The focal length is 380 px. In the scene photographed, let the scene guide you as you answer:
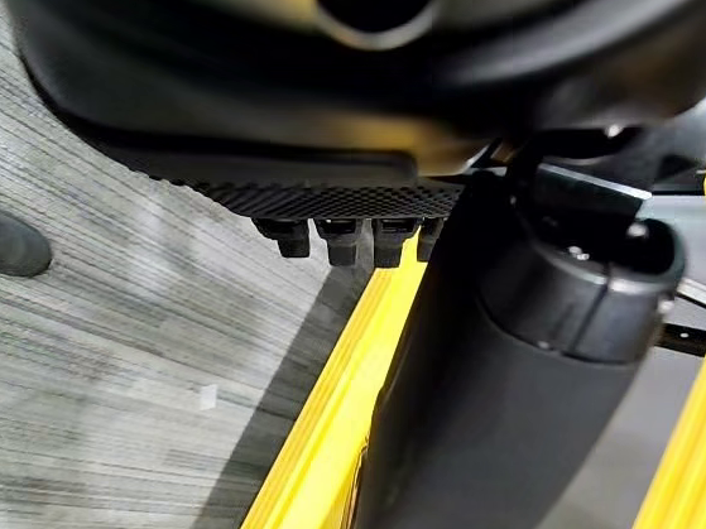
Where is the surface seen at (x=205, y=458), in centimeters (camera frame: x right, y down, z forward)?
(-25.2, 33.4, 64.6)

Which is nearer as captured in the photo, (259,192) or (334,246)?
(259,192)

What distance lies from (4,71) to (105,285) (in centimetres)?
25.7

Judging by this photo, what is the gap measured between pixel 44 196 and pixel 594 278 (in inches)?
23.20

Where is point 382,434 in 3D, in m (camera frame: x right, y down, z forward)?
(0.005, 0.030, 0.064)

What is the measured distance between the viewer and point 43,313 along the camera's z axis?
49.5 cm

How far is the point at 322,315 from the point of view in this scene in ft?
2.42

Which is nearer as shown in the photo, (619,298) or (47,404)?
(619,298)

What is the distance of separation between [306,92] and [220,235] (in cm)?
58.4

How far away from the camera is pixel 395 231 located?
0.15 metres

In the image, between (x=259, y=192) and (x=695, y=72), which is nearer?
(x=695, y=72)

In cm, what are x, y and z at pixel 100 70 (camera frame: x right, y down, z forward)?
(-2.9, -2.2, 4.8)

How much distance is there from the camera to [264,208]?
0.332ft

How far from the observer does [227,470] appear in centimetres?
67.7

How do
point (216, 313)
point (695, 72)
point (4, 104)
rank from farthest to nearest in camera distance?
point (216, 313)
point (4, 104)
point (695, 72)

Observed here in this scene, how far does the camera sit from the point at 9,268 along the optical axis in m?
0.47

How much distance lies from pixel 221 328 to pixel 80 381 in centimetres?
19.3

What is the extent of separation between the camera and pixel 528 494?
0.193ft

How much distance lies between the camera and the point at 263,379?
27.00 inches

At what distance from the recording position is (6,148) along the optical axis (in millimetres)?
454

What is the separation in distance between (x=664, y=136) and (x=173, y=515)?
803 millimetres

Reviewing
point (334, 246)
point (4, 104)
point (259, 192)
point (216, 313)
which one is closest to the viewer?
point (259, 192)

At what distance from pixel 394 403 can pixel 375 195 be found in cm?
4.4
